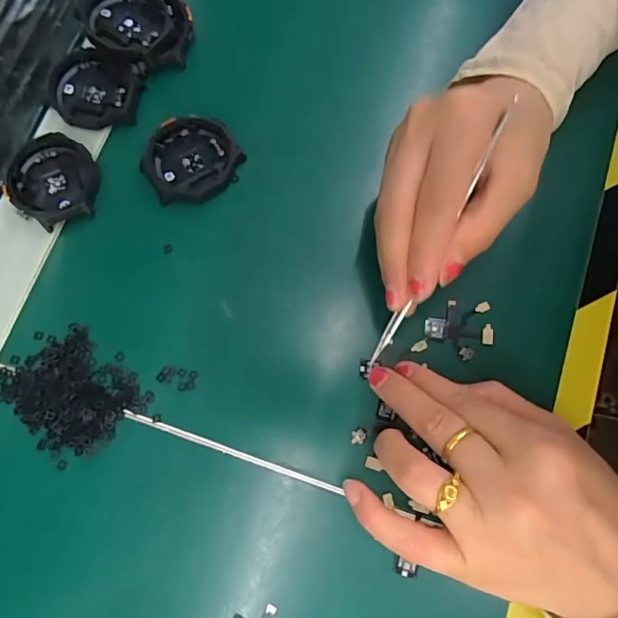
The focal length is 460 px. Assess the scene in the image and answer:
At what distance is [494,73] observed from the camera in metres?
0.234

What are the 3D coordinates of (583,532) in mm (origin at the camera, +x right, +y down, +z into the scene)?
(103, 83, 170)

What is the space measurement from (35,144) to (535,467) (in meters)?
0.296

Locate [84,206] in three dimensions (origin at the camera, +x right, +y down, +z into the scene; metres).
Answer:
(-0.123, -0.056, 0.251)

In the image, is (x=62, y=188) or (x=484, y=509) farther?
(x=62, y=188)

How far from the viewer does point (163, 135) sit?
262mm

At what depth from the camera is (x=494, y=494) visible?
0.174 m

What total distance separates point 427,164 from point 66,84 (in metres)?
0.222

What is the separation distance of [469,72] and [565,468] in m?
0.198

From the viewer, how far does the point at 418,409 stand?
204 mm

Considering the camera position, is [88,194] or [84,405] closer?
[84,405]

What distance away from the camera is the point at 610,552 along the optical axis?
0.560ft

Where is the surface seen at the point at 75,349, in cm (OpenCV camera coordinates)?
(-12.2, 2.1, 23.6)

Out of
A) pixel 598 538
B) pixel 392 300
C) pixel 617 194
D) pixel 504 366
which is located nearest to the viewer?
pixel 598 538

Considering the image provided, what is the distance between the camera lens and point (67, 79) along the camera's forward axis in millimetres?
276

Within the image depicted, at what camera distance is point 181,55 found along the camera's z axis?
27.7 cm

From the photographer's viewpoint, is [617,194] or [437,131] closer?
[437,131]

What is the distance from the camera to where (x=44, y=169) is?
0.863 ft

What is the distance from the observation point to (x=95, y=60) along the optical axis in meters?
0.277

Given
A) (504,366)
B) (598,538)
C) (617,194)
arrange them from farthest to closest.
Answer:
1. (617,194)
2. (504,366)
3. (598,538)

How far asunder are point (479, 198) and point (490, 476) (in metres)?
0.118

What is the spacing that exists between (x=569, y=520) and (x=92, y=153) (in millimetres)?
293

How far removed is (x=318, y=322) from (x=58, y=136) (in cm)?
49.1
